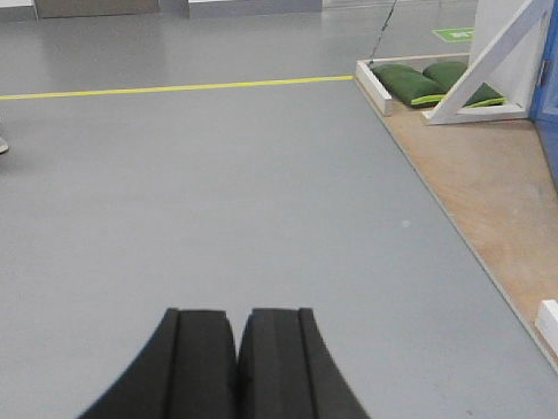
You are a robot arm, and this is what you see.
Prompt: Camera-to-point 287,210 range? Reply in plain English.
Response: I'd estimate 1.84 m.

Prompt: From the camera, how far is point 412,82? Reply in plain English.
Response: It's roughly 2.55 m from the lens.

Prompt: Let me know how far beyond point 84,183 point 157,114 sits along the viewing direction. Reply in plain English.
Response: The gap is 0.54 m.

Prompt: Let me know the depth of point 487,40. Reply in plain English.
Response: About 2.64 m from the camera.

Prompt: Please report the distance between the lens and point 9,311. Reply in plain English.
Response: Looks like 1.43 m.

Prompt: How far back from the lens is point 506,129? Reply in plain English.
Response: Around 2.29 m.

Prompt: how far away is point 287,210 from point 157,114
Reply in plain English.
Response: About 1.02 m.

